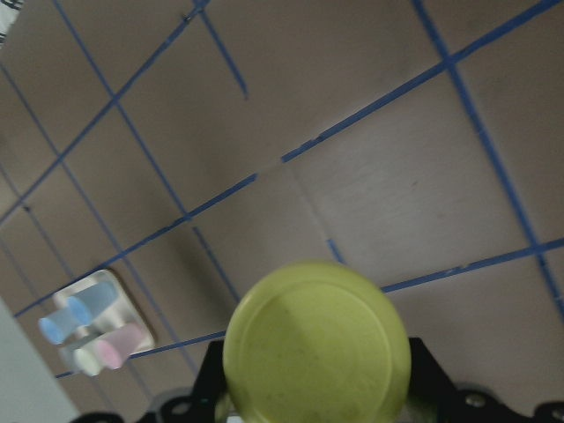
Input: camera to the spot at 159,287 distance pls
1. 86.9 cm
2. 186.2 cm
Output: 1
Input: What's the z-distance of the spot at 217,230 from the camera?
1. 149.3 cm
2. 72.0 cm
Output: 2
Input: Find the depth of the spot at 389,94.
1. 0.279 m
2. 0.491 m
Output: 2
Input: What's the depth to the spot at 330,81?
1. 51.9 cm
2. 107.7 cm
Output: 1
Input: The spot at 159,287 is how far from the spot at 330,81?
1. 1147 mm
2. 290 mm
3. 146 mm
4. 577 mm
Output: 4
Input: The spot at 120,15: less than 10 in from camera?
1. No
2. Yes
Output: 1
